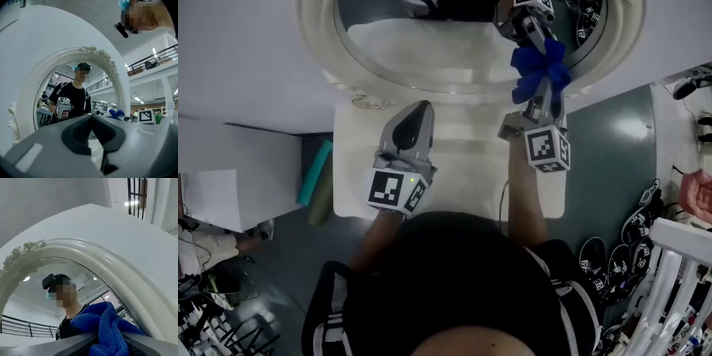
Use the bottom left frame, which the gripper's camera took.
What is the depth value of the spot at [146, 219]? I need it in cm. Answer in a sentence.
The estimated depth of the spot at [146, 219] from the camera is 207.8cm.
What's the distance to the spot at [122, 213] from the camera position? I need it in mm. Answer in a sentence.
The spot at [122, 213] is at a depth of 398mm.
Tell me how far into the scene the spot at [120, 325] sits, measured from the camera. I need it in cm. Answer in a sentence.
The spot at [120, 325] lies at roughly 8.3cm from the camera.
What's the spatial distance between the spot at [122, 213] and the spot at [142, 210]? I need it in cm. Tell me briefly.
Straight-line distance, the spot at [122, 213] to the spot at [142, 210]: 286.6cm.
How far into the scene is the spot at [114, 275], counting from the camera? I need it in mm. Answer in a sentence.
From the lens, the spot at [114, 275] is about 127mm away.
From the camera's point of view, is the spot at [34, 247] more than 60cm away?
nope
